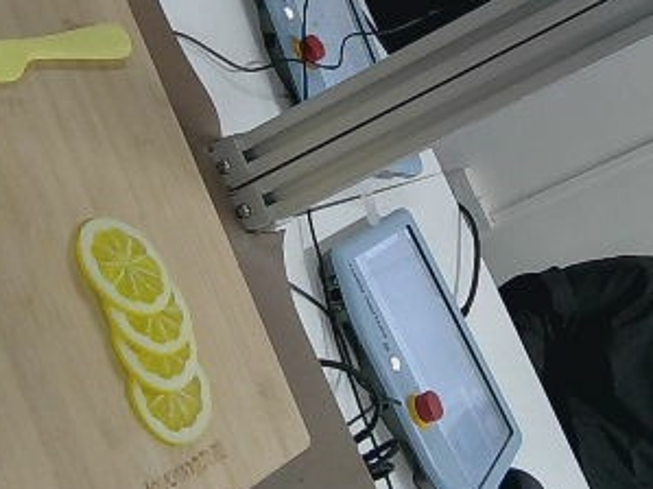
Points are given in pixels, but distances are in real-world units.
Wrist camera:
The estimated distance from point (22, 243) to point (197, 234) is 13.7 centimeters.
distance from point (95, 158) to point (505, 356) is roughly 82.2 centimeters
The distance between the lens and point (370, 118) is 62.9 centimeters.
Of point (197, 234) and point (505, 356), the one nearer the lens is point (197, 234).
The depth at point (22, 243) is 49.2 centimeters.
